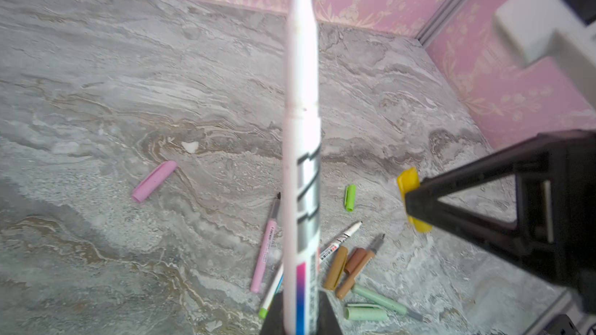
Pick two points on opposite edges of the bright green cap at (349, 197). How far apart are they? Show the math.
Physical size ≈ 4.2 cm
Opposite edges: (348, 211), (351, 184)
Apparent size = √((351 − 348)² + (211 − 184)²) = 27 px
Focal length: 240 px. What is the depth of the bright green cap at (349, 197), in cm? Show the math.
Distance = focal length × physical size ÷ apparent size = 240 × 4.2 ÷ 27 = 37.3 cm
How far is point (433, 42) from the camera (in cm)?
82.0
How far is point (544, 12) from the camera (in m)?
0.11
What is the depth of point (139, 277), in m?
0.25
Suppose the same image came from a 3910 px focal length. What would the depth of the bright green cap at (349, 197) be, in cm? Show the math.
Distance = focal length × physical size ÷ apparent size = 3910 × 4.2 ÷ 27 = 608.2 cm
